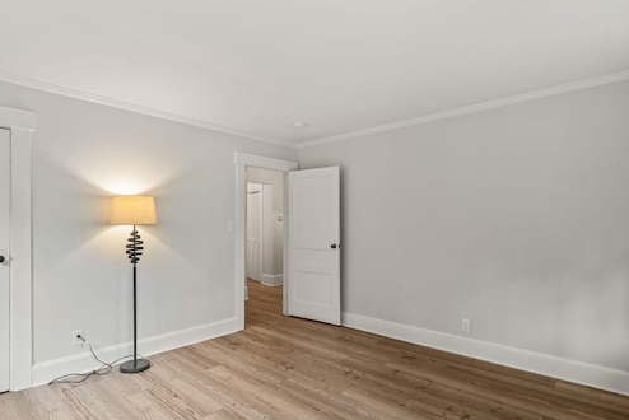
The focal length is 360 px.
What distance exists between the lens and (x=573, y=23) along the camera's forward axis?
7.18ft

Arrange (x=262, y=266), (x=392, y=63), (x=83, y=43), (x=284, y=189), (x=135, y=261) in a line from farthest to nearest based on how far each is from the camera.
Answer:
(x=262, y=266), (x=284, y=189), (x=135, y=261), (x=392, y=63), (x=83, y=43)

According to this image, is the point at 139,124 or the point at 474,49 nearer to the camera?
the point at 474,49

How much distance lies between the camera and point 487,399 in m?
2.77

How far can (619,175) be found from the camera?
9.76 ft

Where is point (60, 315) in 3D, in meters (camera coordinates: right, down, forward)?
(-2.13, 0.88, 2.91)

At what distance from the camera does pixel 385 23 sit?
211 cm

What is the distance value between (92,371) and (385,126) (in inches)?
151

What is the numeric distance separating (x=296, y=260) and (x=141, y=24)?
349 centimetres

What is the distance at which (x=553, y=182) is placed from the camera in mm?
3239

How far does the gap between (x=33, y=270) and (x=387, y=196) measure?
3.50 meters

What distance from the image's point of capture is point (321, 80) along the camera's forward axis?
292 cm

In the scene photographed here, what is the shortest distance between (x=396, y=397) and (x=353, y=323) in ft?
5.86

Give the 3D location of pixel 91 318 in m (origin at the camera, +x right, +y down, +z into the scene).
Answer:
(-1.99, 0.97, 3.10)

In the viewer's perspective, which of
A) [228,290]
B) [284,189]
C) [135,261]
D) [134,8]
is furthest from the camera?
[284,189]

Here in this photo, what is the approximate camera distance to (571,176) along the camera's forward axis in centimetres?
316

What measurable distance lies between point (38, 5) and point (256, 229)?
20.2 ft

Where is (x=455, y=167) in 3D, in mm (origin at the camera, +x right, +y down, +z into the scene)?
(1426, -435, 3803)

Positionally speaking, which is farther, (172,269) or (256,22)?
(172,269)

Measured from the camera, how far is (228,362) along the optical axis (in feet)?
10.9

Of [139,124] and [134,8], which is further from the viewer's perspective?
[139,124]

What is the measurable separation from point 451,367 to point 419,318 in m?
0.68

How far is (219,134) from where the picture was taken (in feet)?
13.7
